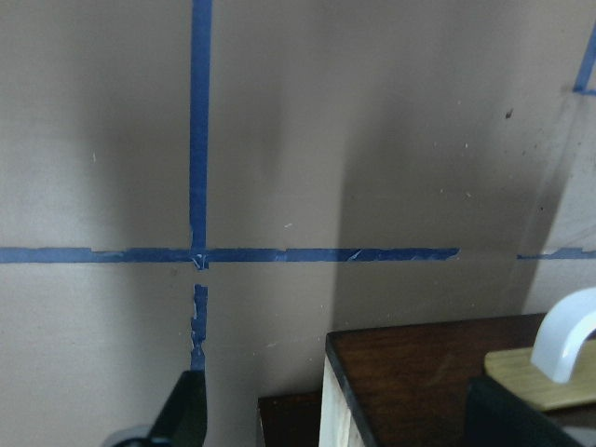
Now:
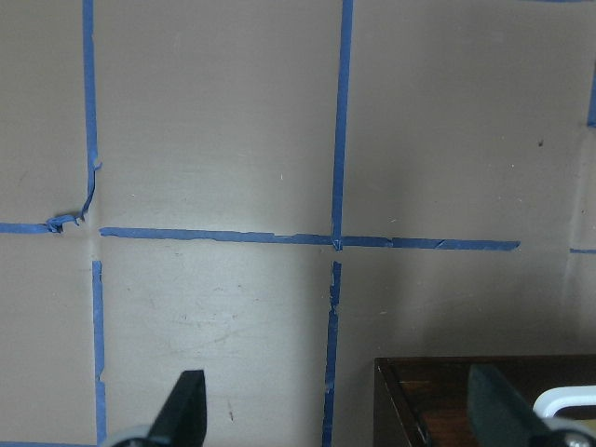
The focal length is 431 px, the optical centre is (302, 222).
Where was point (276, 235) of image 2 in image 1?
[94, 250]
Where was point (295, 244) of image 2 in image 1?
[129, 263]
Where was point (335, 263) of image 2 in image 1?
[198, 286]
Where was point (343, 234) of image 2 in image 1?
[209, 246]
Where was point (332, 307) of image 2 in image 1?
[196, 345]
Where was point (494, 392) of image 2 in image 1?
on the gripper
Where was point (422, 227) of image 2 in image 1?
[330, 233]
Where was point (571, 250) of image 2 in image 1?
[518, 257]
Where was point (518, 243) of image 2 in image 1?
[456, 250]
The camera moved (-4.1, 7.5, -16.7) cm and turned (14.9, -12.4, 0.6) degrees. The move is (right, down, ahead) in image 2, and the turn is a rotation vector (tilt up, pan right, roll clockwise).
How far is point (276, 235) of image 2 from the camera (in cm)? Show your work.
Same point in image 1: (94, 250)
Lens distortion: small
With the camera's turn undone = (94, 250) rotated by (-14.9, 12.4, -0.6) degrees = (194, 362)
Parallax in y = 362 - 235 = 127 px
Pixels from centre = 362 - 222 = 140 px
Depth = (focal length × move down - pixels from centre × move ahead) / parallax = (431 × 7.5 - 140 × (-16.7)) / 127 = (3232.5 - (-2338)) / 127 = 5570.5 / 127 = 43.9 cm
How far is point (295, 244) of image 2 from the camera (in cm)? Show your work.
Same point in image 1: (129, 263)
Lens distortion: small
With the camera's turn undone = (129, 263) rotated by (-14.9, 12.4, -0.6) degrees = (225, 377)
Parallax in y = 377 - 244 = 133 px
Pixels from centre = 377 - 222 = 155 px
Depth = (focal length × move down - pixels from centre × move ahead) / parallax = (431 × 7.5 - 155 × (-16.7)) / 133 = (3232.5 - (-2588.5)) / 133 = 5821 / 133 = 43.8 cm
